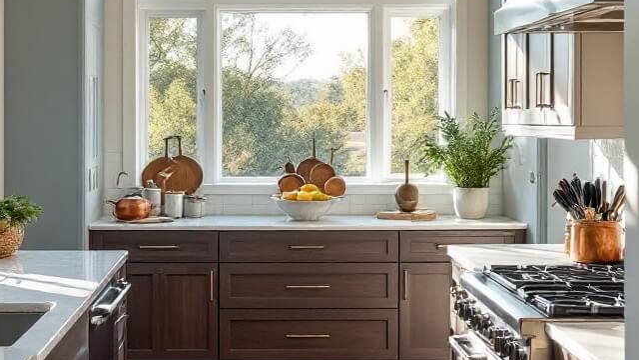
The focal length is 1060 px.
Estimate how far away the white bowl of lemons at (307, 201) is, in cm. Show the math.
Opposite edges: (274, 199), (333, 199)
Real span ≈ 34.3 cm
Span in the image = 333 - 274 = 59 px
Depth = focal length × real span / span in the image = 1060 × 34.3 / 59 = 616.2 cm
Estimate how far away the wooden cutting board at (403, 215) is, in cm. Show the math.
Opposite edges: (376, 215), (437, 215)
Real span ≈ 35.7 cm
Span in the image = 437 - 376 = 61 px
Depth = focal length × real span / span in the image = 1060 × 35.7 / 61 = 620.4 cm
